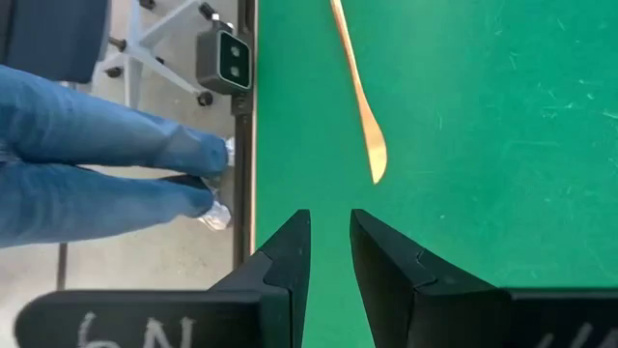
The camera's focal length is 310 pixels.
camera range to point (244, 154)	303 millimetres
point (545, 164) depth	214 millimetres
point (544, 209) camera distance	213 millimetres
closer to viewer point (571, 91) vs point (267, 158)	point (571, 91)
